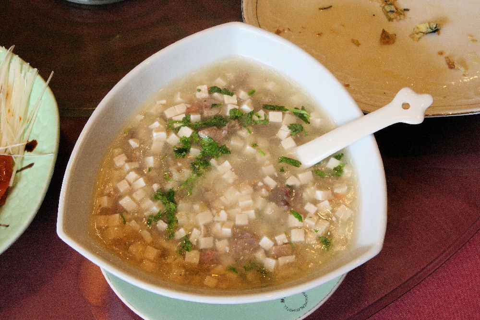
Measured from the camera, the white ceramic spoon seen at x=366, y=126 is 32 cm away.
